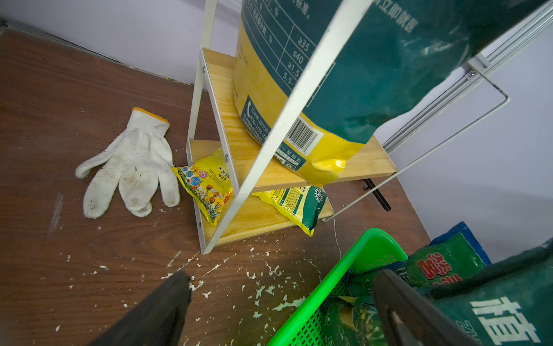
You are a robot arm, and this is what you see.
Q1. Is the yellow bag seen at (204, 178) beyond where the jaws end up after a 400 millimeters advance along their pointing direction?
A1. No

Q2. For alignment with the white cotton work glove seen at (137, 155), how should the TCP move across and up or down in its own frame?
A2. Left: 9.6 inches, down: 1.6 inches

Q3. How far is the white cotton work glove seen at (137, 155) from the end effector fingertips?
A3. Around 13.7 inches

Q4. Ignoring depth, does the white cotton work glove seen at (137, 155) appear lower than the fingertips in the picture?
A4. No

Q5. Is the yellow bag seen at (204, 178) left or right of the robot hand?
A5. Left

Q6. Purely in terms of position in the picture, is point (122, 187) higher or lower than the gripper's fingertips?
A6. Higher

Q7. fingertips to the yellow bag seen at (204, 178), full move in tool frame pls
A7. Left: 4.8 inches, down: 2.6 inches, forward: 8.6 inches

